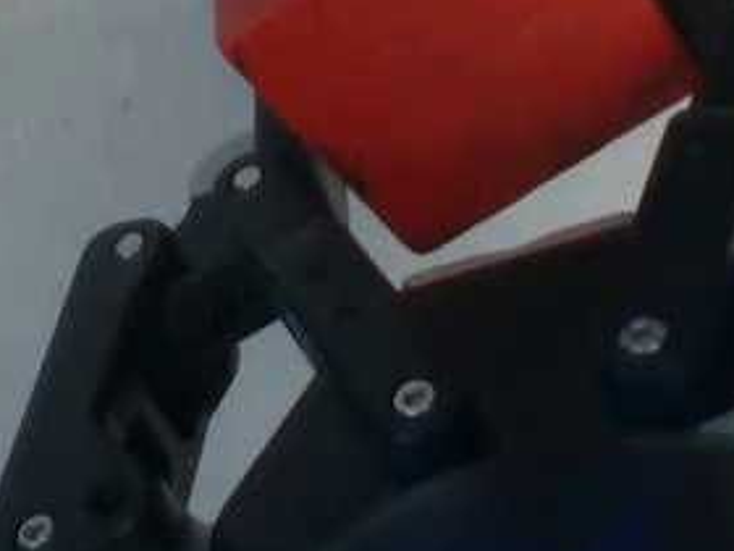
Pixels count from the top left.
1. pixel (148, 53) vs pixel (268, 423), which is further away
pixel (268, 423)
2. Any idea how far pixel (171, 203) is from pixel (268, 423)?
~3 in
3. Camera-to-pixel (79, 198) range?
~18 in
